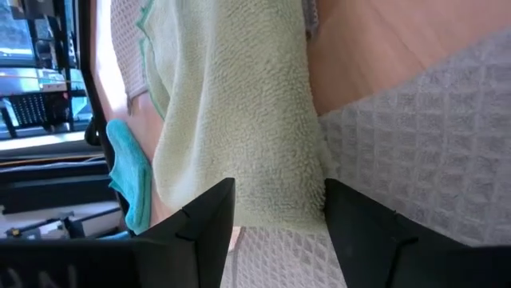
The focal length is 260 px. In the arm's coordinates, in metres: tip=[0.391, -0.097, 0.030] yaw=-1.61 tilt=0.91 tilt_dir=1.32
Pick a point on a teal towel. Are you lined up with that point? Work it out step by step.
Teal towel: at (132, 173)
Where the gripper would land if lowered straight down: (281, 191)
Error right in the picture ≈ -0.362 m
Error up in the picture ≈ -0.077 m (as if seen from straight overhead; perspective puts the point's pixel above the landing spot)
Picture right, in the arm's axes = (cos(yaw), sin(yaw)) = (cos(-1.61), sin(-1.61)) = (-0.039, -0.999)
Picture up, in the arm's axes = (-sin(yaw), cos(yaw)) = (0.999, -0.039)
Move = error right × picture right + error up × picture up = -0.362 × (-0.039, -0.999) + (-0.077) × (0.999, -0.039) = (-0.063, 0.365) m
Goal = tip + move = (0.391, -0.097) + (-0.063, 0.365) = (0.328, 0.268) m
Distance to move = √((-0.063)² + 0.365²) = 0.370 m
Lined up (within 0.02 m)? 0.370 ≥ 0.02, so no
